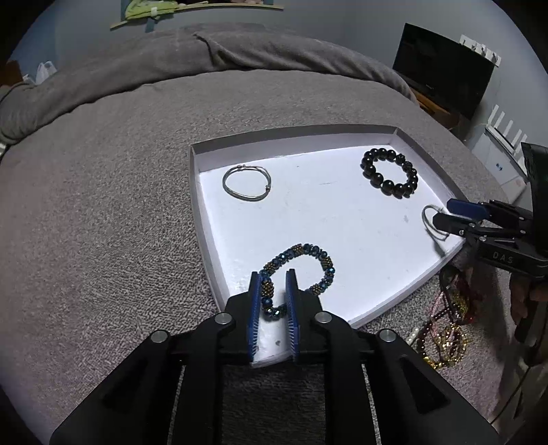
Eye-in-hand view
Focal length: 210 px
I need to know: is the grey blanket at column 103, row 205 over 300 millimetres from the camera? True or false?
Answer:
False
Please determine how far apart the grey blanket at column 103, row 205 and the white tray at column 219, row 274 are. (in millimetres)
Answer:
162 millimetres
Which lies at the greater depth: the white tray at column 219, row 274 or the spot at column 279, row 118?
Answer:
The spot at column 279, row 118
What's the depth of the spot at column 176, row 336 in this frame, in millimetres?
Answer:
71 millimetres
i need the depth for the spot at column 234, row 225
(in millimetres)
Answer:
172 millimetres
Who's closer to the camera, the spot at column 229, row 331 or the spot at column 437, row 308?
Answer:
The spot at column 229, row 331
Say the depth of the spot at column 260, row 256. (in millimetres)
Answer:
158 millimetres
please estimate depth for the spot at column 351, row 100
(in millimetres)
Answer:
390 millimetres
